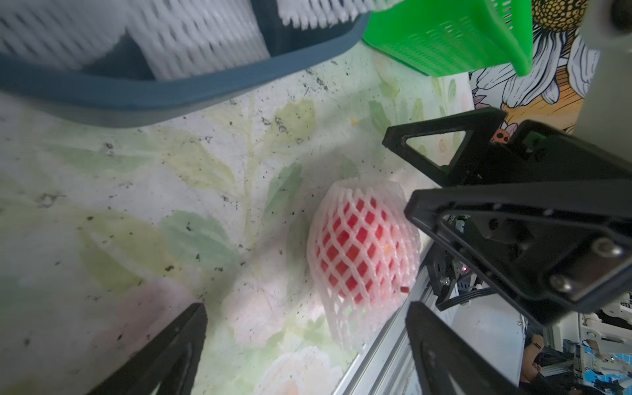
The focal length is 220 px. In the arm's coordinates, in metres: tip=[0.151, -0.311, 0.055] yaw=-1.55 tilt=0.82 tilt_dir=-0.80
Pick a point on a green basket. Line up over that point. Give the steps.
Green basket: at (451, 37)
Spot straight below the gripper: (258, 283)
Gap right in the image ≈ 0.140 m
Gap up in the image ≈ 0.172 m
Image right, in the arm's axes = (cos(yaw), sin(yaw)) = (cos(-1.55), sin(-1.55)) = (0.021, -1.000)
Image up, in the arm's axes = (-sin(yaw), cos(yaw)) = (1.000, 0.021)
Move = gap right × image right + gap up × image up = 0.140 × (0.021, -1.000) + 0.172 × (1.000, 0.021) = (0.175, -0.136) m
Target = tip + move = (0.151, -0.311) + (0.175, -0.136) = (0.326, -0.447) m
Length of the move = √(0.175² + (-0.136)²) = 0.222 m
Lined up to begin with (within 0.02 m)? 0.222 ≥ 0.02, so no
